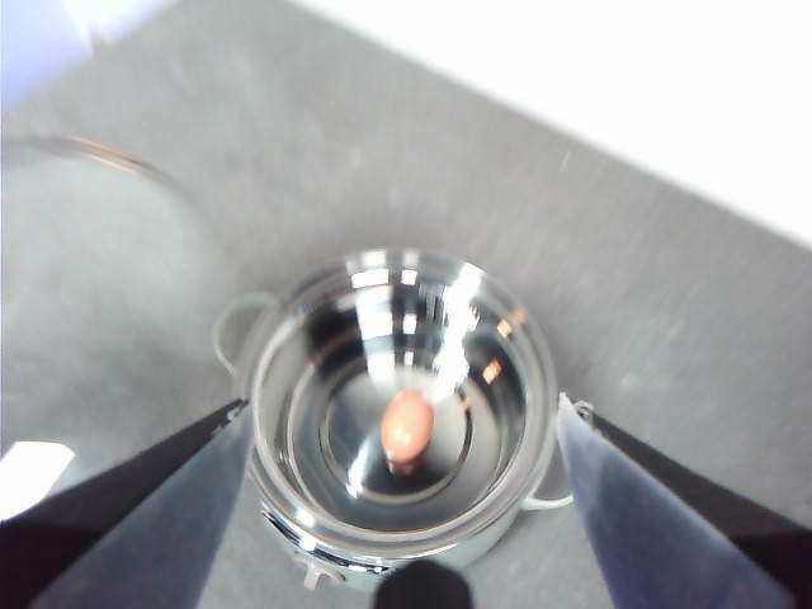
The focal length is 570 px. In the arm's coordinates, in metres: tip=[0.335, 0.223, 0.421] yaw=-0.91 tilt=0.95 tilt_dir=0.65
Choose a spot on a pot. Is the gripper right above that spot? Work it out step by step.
Pot: at (274, 379)
Where the gripper would land: (398, 586)
Error right in the picture ~ -0.102 m
Error up in the picture ~ 0.140 m
Picture right, in the arm's axes = (cos(yaw), sin(yaw)) = (cos(-0.91), sin(-0.91)) = (0.614, -0.790)
Picture up, in the arm's axes = (-sin(yaw), cos(yaw)) = (0.790, 0.614)
Move = error right * picture right + error up * picture up = -0.102 * (0.614, -0.790) + 0.140 * (0.790, 0.614) = (0.048, 0.167) m
Goal = tip + move = (0.335, 0.223) + (0.048, 0.167) = (0.383, 0.390) m
Distance to move = sqrt(0.048**2 + 0.167**2) = 0.174 m
Lined up (within 0.02 m)? 0.174 >= 0.02, so no
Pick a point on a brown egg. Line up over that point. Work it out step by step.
Brown egg: at (407, 428)
Where the gripper would land: (398, 586)
Error right in the picture ~ 0.004 m
Error up in the picture ~ 0.119 m
Picture right, in the arm's axes = (cos(yaw), sin(yaw)) = (cos(-0.91), sin(-0.91)) = (0.614, -0.790)
Picture up, in the arm's axes = (-sin(yaw), cos(yaw)) = (0.790, 0.614)
Move = error right * picture right + error up * picture up = 0.004 * (0.614, -0.790) + 0.119 * (0.790, 0.614) = (0.096, 0.070) m
Goal = tip + move = (0.335, 0.223) + (0.096, 0.070) = (0.431, 0.293) m
Distance to move = sqrt(0.096**2 + 0.070**2) = 0.119 m
Lined up before the move (within 0.02 m)? 0.119 >= 0.02, so no
